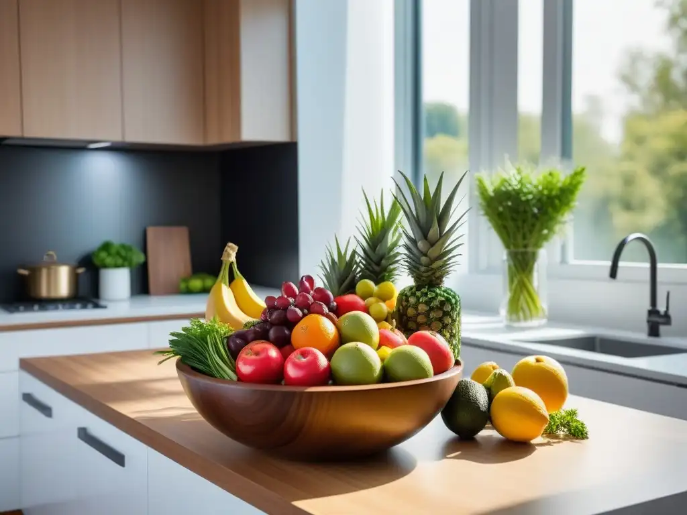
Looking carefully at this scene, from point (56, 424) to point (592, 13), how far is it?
8.44 ft

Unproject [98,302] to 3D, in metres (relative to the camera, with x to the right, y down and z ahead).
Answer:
(-1.11, 0.21, 3.89)

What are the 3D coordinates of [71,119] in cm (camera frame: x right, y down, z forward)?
(-117, -59, 368)

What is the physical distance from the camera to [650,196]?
3168 millimetres

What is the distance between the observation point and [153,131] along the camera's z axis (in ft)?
12.7

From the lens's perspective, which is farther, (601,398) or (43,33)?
(43,33)

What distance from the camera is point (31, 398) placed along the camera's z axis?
6.95ft

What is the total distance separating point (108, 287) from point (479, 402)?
299 centimetres

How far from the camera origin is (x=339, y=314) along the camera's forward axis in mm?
1518

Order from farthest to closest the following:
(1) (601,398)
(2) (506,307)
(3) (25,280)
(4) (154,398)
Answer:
(3) (25,280) > (2) (506,307) > (1) (601,398) > (4) (154,398)

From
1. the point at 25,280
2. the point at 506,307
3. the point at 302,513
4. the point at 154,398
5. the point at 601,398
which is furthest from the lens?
the point at 25,280

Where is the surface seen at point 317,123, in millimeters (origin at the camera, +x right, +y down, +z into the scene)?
(-120, -622, 3986)

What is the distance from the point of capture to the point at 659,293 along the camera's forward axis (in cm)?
306

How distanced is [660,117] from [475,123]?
38.3 inches

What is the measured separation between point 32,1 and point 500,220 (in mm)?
2127

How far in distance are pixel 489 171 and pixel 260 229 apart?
3.90 ft

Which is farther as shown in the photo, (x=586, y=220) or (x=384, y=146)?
(x=384, y=146)

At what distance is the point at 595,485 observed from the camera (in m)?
1.14

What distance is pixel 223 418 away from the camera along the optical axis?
1.24 meters

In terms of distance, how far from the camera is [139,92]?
12.6ft

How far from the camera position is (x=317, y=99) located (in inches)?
157

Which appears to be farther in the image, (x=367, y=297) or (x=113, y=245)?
(x=113, y=245)

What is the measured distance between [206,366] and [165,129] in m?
2.78
